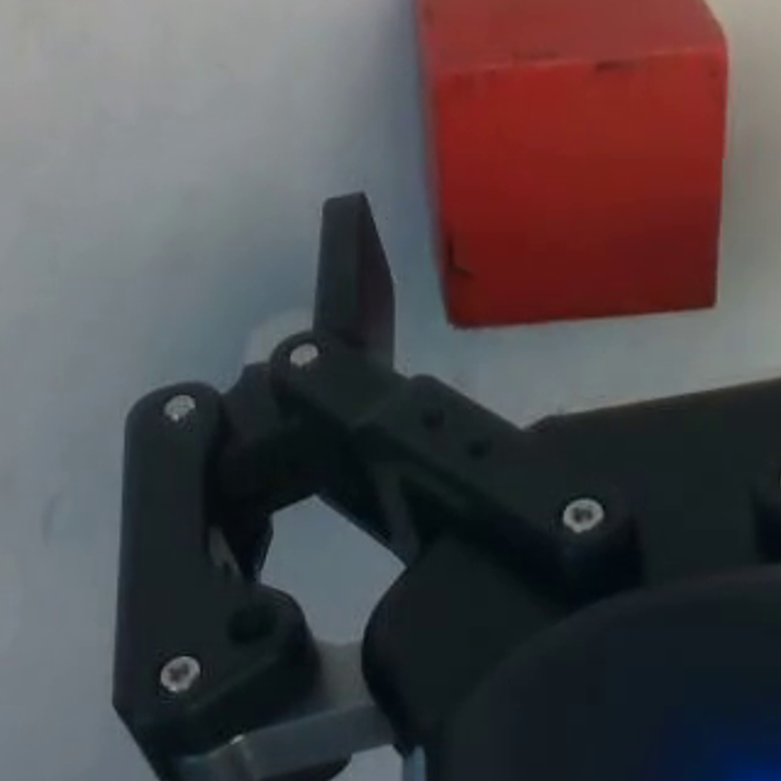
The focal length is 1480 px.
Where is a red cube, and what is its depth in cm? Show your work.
Pixel: (577, 67)
Opposite edges: (429, 146), (726, 121)
Apparent size = sqrt((726 - 429)**2 + (146 - 121)**2) = 298 px
Actual size ~ 4.8 cm
Distance = focal length * actual size / apparent size = 1480 * 4.8 / 298 = 23.8 cm
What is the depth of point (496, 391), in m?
0.329
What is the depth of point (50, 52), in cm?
27.6
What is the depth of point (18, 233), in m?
0.297
